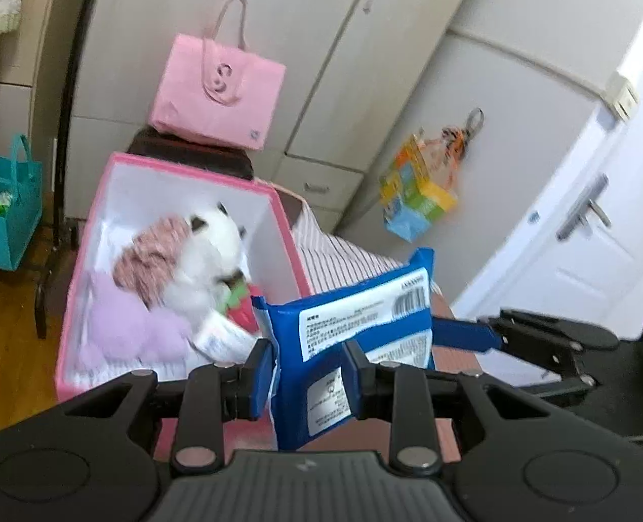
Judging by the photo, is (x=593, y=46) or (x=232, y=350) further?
(x=593, y=46)

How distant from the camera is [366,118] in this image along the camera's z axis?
1.231 meters

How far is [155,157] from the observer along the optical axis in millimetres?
866

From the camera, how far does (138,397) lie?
81 mm

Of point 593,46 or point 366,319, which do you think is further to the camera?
point 593,46

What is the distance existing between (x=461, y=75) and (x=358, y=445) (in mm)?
1126

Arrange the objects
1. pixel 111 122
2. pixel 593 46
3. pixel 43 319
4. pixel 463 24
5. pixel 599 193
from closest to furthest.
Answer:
pixel 593 46 → pixel 599 193 → pixel 43 319 → pixel 111 122 → pixel 463 24

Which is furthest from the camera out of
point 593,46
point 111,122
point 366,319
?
point 111,122

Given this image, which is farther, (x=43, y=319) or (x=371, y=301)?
(x=43, y=319)

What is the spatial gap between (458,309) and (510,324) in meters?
0.827

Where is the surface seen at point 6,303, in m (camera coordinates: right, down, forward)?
(-0.976, 0.134, 0.867)

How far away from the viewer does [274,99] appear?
95.2cm

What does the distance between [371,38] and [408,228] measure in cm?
60.5

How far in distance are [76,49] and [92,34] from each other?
0.732ft

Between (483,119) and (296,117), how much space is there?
576 millimetres

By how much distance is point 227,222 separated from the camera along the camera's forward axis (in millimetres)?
431

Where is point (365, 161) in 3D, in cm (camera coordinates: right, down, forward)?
(16.7, -37.0, 137.1)

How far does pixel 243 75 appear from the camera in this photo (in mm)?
897

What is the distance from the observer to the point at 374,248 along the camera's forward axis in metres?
1.345

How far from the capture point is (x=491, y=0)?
933 millimetres

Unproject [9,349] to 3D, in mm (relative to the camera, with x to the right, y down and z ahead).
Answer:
(-882, 255, 781)

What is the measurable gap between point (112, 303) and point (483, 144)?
977mm

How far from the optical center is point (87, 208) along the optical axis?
3.547ft
